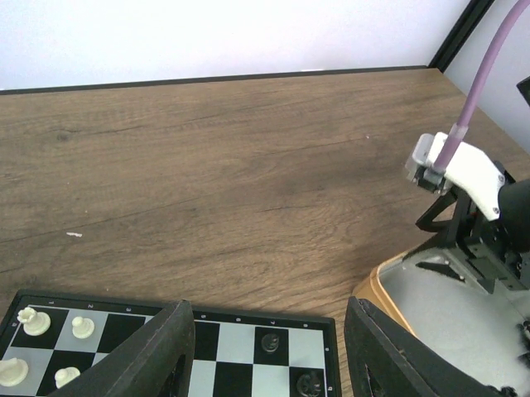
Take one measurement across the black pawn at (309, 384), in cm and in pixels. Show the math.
True size ≈ 2.1 cm
Endpoints: (296, 384), (320, 384)
Size in the image = 320 − 296 = 24 px
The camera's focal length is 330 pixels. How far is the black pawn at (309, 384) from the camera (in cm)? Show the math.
Depth = focal length × true size / size in the image = 330 × 2.1 / 24 = 28.9 cm
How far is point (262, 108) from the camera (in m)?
0.51
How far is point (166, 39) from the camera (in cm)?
48.2
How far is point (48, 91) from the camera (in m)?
0.45
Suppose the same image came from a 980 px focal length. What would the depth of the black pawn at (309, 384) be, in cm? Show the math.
Depth = focal length × true size / size in the image = 980 × 2.1 / 24 = 85.8 cm
